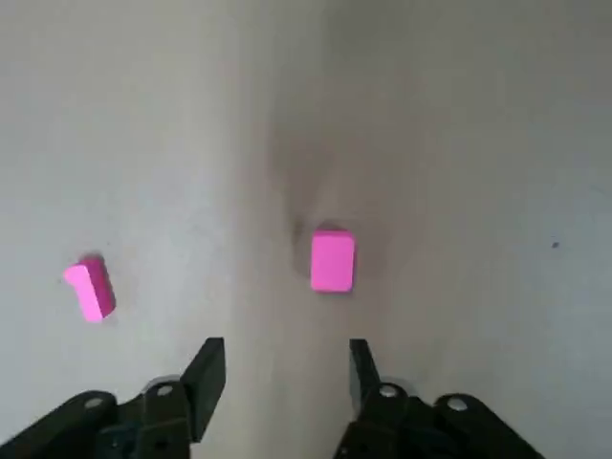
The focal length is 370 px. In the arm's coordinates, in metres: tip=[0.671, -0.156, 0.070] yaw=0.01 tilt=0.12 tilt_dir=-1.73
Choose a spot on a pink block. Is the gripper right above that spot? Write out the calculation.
Pink block: pixel (332, 259)
Where the gripper would land: (298, 287)
Offset right in the image ≈ 0.019 m
Offset up in the image ≈ 0.023 m
Image right, in the arm's axes = (cos(yaw), sin(yaw)) = (cos(0.01), sin(0.01)) = (1.000, 0.010)
Image up, in the arm's axes = (-sin(yaw), cos(yaw)) = (-0.010, 1.000)
Move = offset right · image right + offset up · image up = 0.019 · (1.000, 0.010) + 0.023 · (-0.010, 1.000) = (0.019, 0.023) m
Target = tip + move = (0.671, -0.156) + (0.019, 0.023) = (0.690, -0.133) m
Distance to move = √(0.019² + 0.023²) = 0.030 m
Lined up (within 0.02 m)? 0.030 ≥ 0.02, so no
